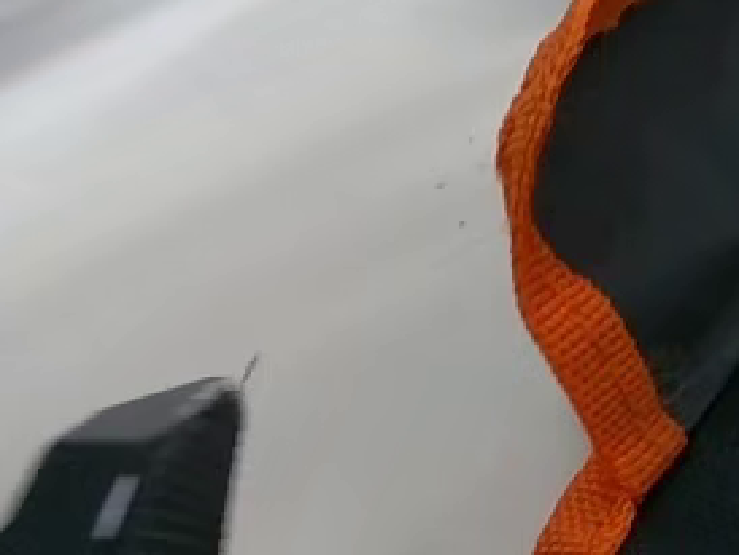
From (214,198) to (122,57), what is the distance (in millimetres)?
62

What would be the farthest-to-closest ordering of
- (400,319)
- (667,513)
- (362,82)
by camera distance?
(362,82) → (400,319) → (667,513)

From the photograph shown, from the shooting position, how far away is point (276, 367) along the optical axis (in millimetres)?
162

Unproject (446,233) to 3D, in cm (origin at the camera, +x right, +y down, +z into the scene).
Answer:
(1.2, -0.7, 16.8)

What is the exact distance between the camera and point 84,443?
0.263 ft

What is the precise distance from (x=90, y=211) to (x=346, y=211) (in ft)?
0.186

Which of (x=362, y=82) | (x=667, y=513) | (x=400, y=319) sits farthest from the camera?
(x=362, y=82)

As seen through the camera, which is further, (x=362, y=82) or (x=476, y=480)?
(x=362, y=82)

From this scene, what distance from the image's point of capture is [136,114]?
0.223 meters

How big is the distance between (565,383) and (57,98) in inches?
6.31

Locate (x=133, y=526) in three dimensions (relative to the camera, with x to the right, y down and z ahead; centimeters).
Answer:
(-1.5, 1.6, 6.9)

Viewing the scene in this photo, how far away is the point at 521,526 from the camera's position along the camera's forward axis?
0.128 m

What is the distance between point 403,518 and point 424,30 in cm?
10.7

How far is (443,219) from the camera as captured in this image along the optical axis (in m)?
0.170

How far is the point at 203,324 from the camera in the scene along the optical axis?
0.175 metres

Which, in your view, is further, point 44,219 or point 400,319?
point 44,219

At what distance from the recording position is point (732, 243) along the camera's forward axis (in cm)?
13.5

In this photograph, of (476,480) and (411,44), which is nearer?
(476,480)

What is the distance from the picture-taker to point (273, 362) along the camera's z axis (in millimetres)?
162

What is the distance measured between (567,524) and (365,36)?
0.395 ft

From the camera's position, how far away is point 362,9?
218mm

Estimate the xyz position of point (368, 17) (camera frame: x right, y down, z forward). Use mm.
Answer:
(0, -52, 215)

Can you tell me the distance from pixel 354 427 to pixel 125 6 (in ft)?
0.484
